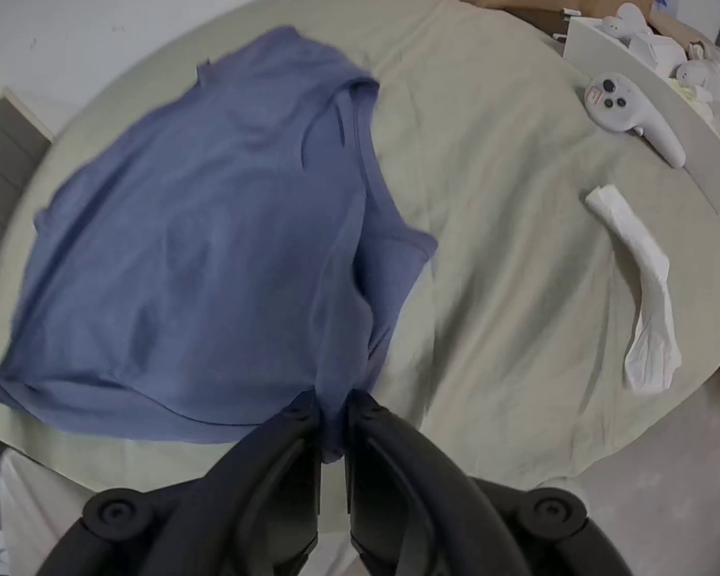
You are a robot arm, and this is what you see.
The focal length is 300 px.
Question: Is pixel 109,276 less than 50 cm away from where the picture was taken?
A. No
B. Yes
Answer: B

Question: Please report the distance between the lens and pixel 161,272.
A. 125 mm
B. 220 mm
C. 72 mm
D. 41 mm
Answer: B

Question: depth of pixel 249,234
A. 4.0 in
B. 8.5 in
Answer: B

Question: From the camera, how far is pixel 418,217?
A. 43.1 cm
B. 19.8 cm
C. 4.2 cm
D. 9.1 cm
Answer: B

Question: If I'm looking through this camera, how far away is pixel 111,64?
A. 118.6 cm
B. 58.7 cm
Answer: B

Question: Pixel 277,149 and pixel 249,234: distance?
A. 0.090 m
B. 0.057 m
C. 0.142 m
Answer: A

